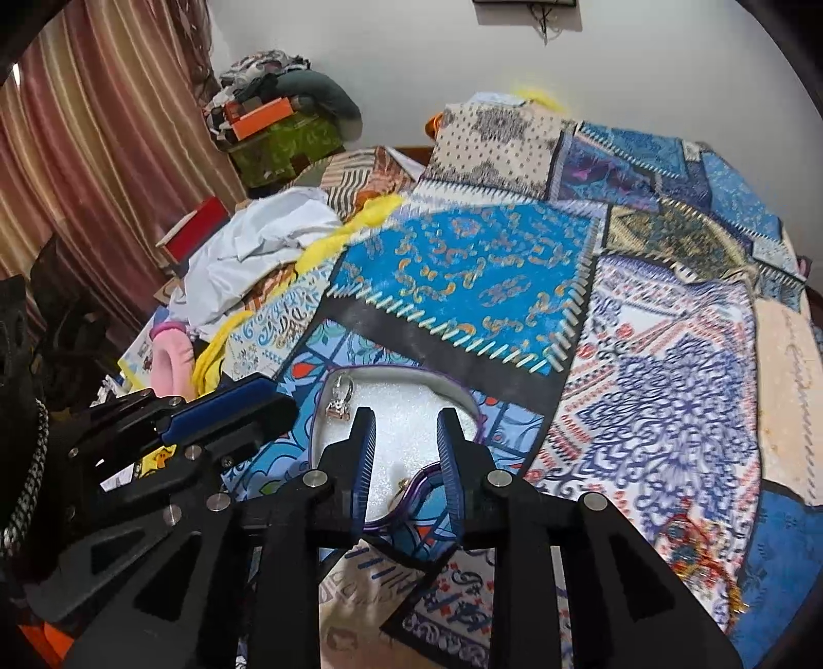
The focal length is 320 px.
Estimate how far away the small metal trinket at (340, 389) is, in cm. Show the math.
Actual size ≈ 2.8 cm
Edges: (337, 419), (342, 373)
Apparent size = sqrt((342 - 337)^2 + (419 - 373)^2) = 46 px
Distance from the camera = focal length * actual size / apparent size = 320 * 2.8 / 46 = 19.5 cm
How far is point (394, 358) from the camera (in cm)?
23.3
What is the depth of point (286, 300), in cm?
30.8
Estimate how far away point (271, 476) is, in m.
0.194
